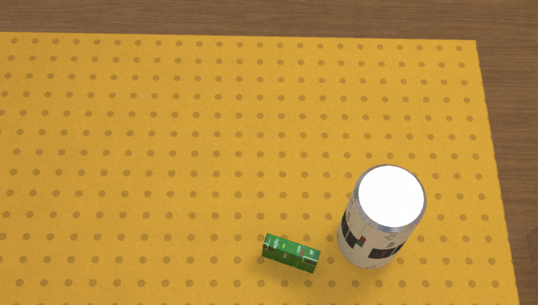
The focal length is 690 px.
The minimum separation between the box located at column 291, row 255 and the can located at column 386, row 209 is 2.7 centimetres.
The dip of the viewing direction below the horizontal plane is 64°.
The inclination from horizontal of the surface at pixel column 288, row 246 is 0°.
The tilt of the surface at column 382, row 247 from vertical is 0°.
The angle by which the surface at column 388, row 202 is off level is 0°.
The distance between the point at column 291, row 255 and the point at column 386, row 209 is 11.7 centimetres.
